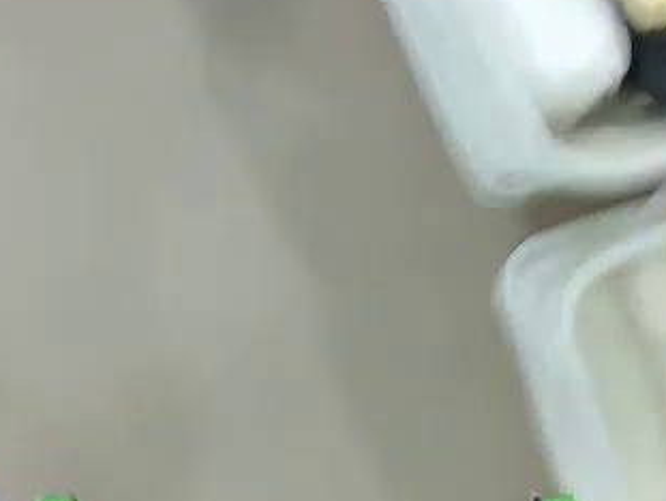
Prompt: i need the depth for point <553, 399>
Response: 38.0cm.

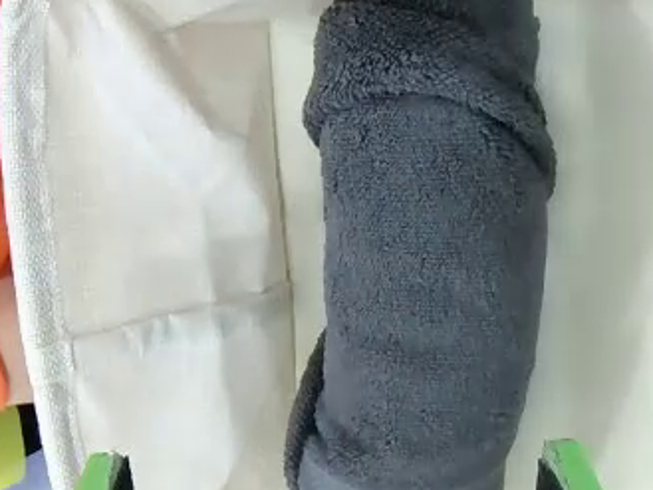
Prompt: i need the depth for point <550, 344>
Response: 26.4cm.

